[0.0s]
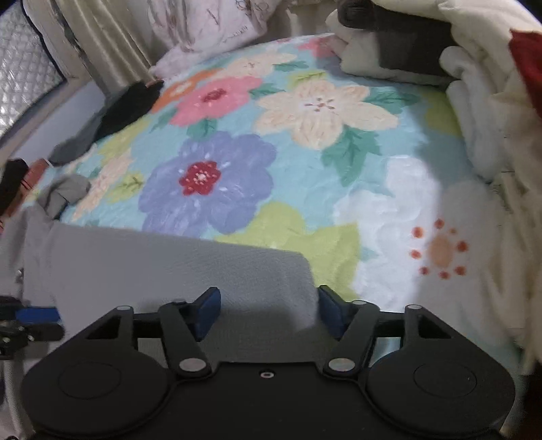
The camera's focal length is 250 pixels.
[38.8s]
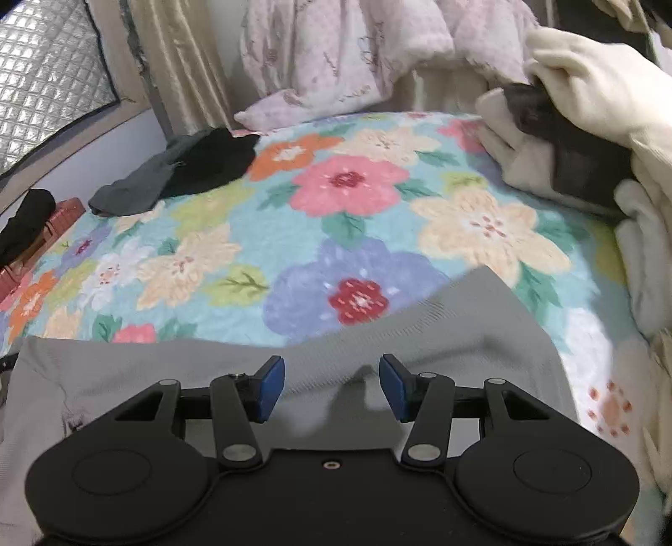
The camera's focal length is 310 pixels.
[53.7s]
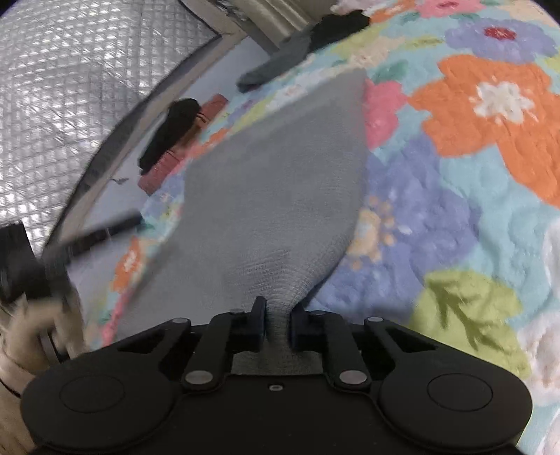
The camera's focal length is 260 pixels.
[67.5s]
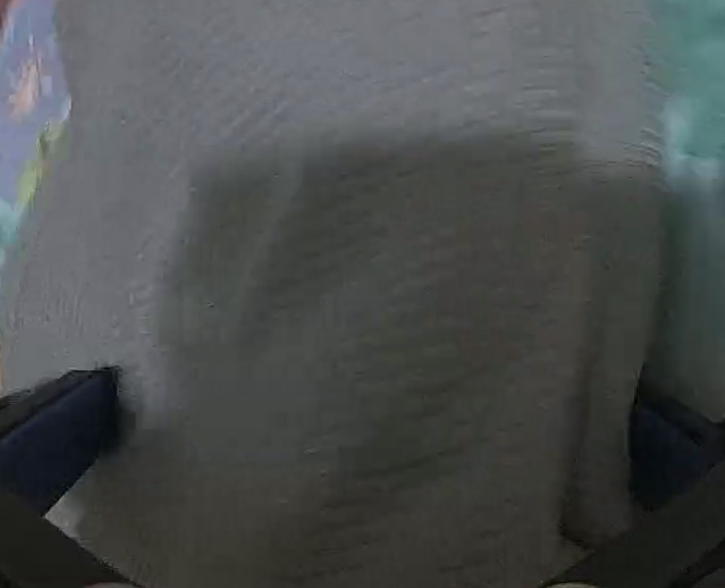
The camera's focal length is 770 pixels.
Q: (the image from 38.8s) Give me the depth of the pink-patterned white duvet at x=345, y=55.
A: 22.2 inches
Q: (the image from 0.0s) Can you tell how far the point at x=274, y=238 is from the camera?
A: 7.0 inches
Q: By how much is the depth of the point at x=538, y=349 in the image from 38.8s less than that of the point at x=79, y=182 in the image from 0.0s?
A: 5.7 inches
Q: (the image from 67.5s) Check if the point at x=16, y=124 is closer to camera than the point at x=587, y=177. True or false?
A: False
